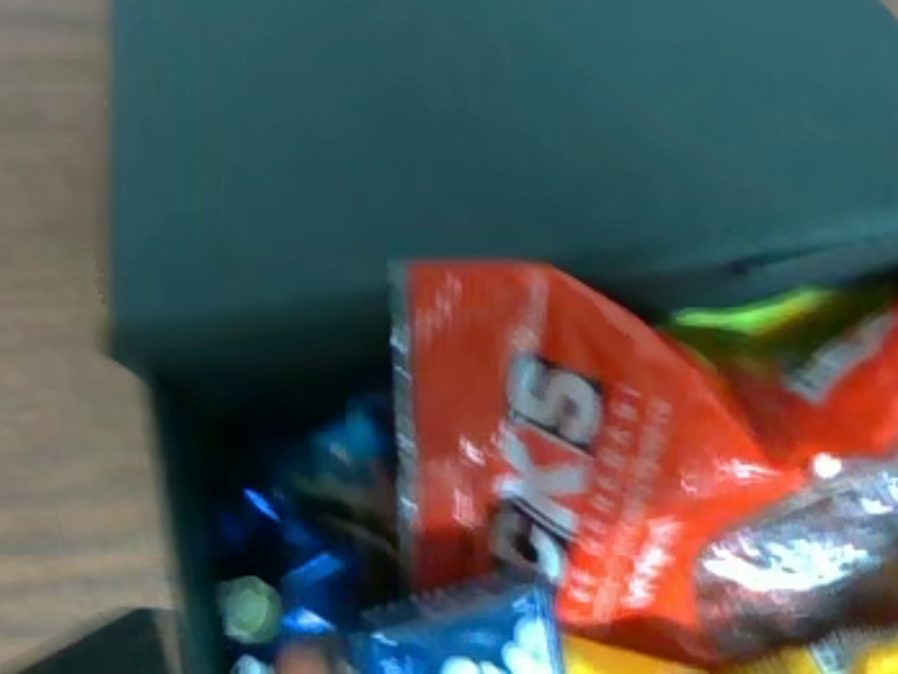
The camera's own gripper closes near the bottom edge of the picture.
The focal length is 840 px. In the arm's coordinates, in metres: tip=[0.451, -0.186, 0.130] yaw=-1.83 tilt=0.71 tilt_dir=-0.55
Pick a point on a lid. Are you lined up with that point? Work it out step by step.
Lid: pixel (594, 83)
Going straight down, the gripper lands at: (484, 619)
Offset right in the image ≈ 0.027 m
Offset up in the image ≈ 0.118 m
Image right, in the arm's axes = (cos(yaw), sin(yaw)) = (cos(-1.83), sin(-1.83)) = (-0.256, -0.967)
Image up, in the arm's axes = (-sin(yaw), cos(yaw)) = (0.967, -0.256)
Move = offset right × image right + offset up × image up = 0.027 × (-0.256, -0.967) + 0.118 × (0.967, -0.256) = (0.107, -0.056) m
Goal = tip + move = (0.451, -0.186) + (0.107, -0.056) = (0.558, -0.242) m
Distance to move = √(0.107² + (-0.056)²) = 0.121 m
Lined up (within 0.02 m)? 0.121 ≥ 0.02, so no
